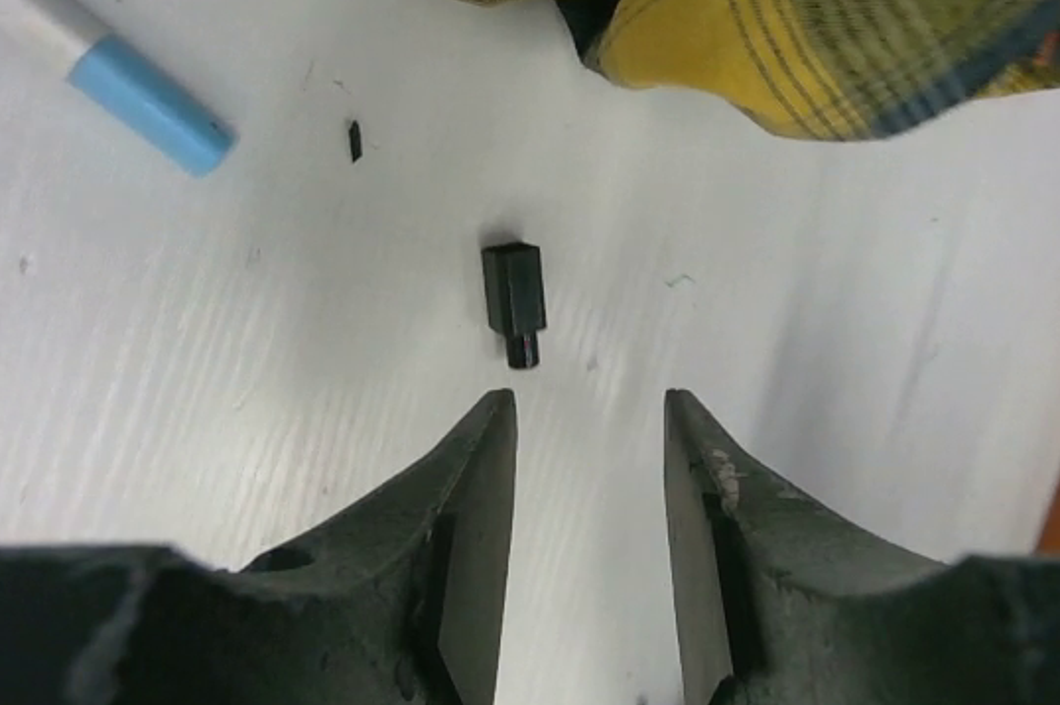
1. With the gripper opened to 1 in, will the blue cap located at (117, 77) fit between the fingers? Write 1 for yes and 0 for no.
1
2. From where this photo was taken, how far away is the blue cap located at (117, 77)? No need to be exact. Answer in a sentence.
Relative to the camera, the blue cap located at (117, 77) sits at a depth of 15 cm.
